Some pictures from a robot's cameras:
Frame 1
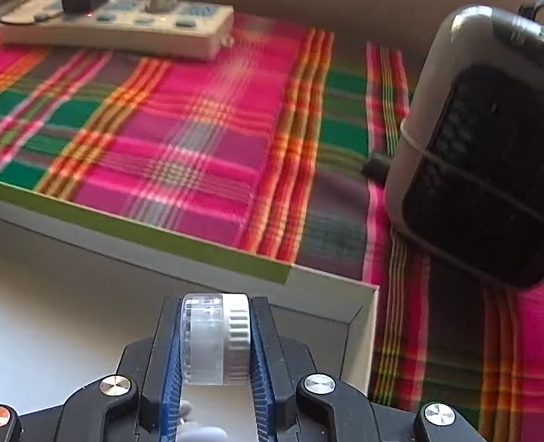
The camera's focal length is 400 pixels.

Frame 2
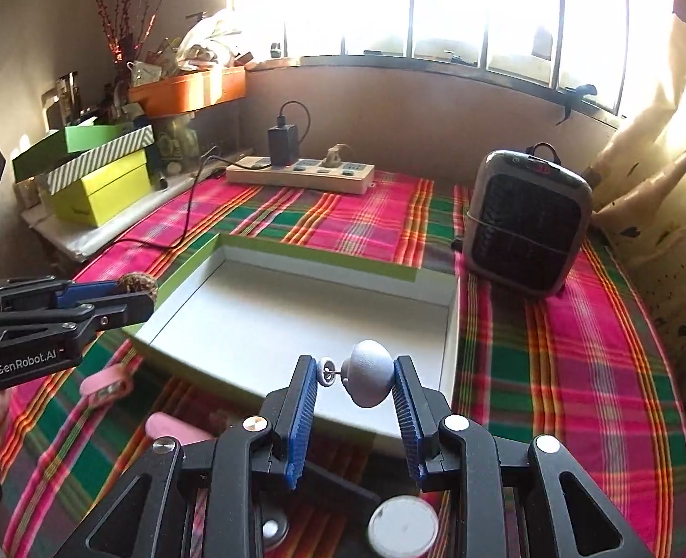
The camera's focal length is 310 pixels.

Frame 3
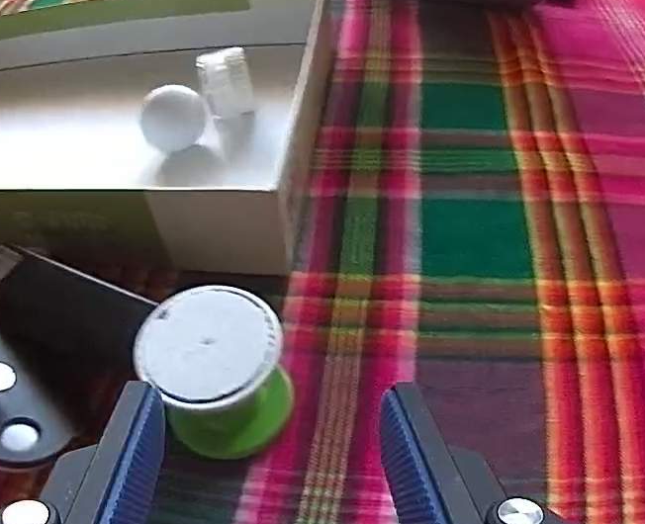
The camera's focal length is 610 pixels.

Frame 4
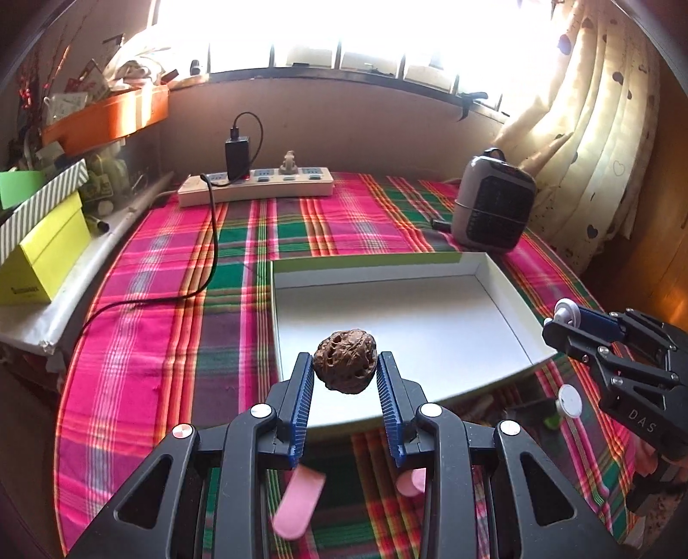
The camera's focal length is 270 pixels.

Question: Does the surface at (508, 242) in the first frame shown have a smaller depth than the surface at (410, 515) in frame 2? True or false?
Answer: false

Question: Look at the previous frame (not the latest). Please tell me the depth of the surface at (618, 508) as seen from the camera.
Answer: approximately 13 cm

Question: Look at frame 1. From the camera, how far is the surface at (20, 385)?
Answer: approximately 14 cm

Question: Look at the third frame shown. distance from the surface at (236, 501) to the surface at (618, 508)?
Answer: approximately 10 cm

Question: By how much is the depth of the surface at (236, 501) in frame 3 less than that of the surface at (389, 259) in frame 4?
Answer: 11 cm

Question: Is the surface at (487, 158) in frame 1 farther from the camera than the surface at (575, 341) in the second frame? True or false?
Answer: false

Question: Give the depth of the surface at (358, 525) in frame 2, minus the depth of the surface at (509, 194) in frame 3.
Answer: -7 cm

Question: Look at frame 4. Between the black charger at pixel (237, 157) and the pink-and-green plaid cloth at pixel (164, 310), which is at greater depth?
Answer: the black charger

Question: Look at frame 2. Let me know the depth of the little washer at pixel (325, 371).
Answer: approximately 12 cm

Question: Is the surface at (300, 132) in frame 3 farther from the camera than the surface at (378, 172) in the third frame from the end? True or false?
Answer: false

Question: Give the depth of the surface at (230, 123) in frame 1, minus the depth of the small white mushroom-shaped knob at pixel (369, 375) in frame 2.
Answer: 16 cm

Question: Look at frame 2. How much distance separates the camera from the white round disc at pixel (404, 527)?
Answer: approximately 11 cm

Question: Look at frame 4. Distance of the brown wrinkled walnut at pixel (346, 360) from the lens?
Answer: approximately 11 cm

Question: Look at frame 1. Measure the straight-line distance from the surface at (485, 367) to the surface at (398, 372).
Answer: approximately 5 cm

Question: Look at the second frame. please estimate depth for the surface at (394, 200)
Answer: approximately 44 cm

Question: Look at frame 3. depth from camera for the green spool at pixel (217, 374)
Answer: approximately 13 cm

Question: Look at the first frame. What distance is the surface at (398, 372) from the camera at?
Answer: approximately 17 cm

